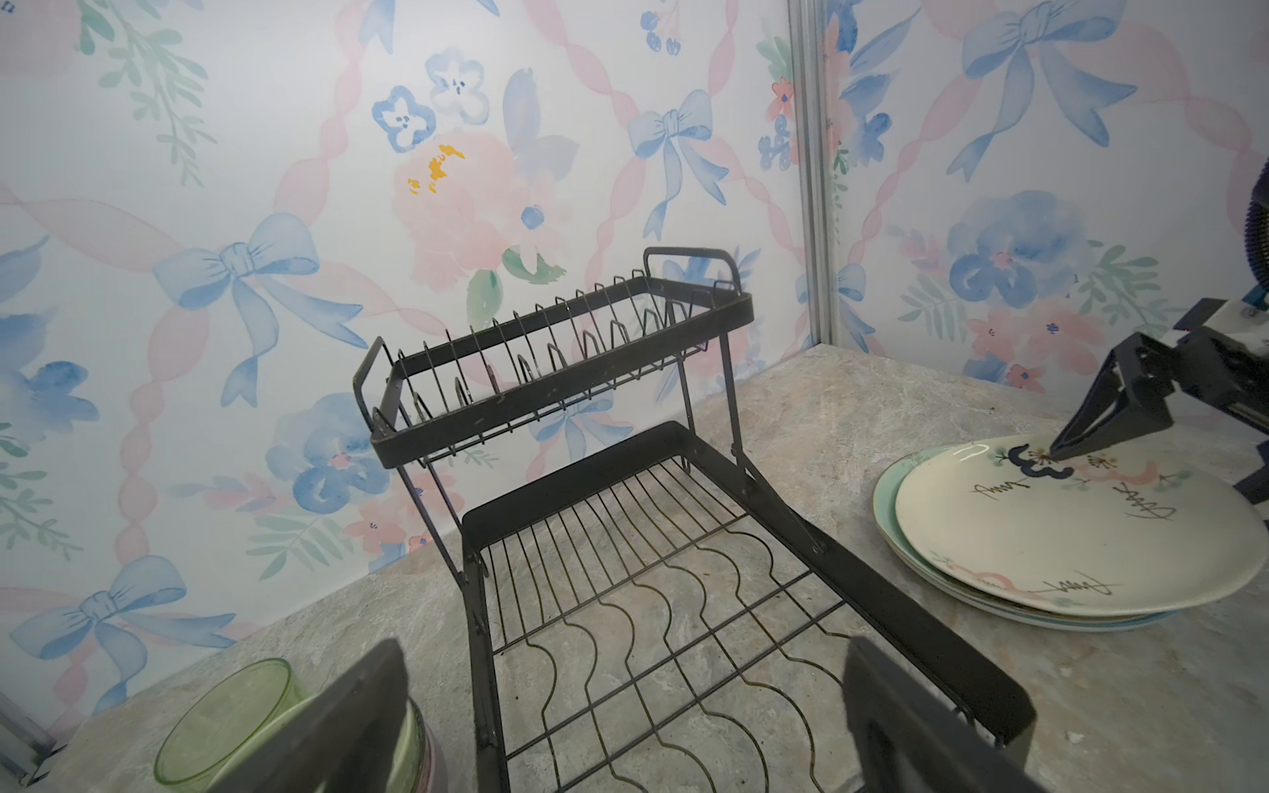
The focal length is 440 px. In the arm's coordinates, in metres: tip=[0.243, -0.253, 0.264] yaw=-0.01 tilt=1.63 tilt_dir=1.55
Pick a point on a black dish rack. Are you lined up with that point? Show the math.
Black dish rack: at (667, 612)
Where the gripper would land if it went straight down: below the picture
Gap right in the picture ≈ -0.013 m
Gap up in the picture ≈ 0.218 m
Picture right, in the arm's axes = (cos(yaw), sin(yaw)) = (cos(-0.01), sin(-0.01)) = (1.000, -0.010)
Picture up, in the arm's axes = (-sin(yaw), cos(yaw)) = (0.010, 1.000)
Move = gap right * picture right + gap up * picture up = -0.013 * (1.000, -0.010) + 0.218 * (0.010, 1.000) = (-0.011, 0.218) m
Target = tip + move = (0.243, -0.253) + (-0.011, 0.218) = (0.232, -0.035) m
Distance to move = sqrt((-0.011)^2 + 0.218^2) = 0.218 m
Lined up (within 0.02 m)? 0.218 >= 0.02, so no
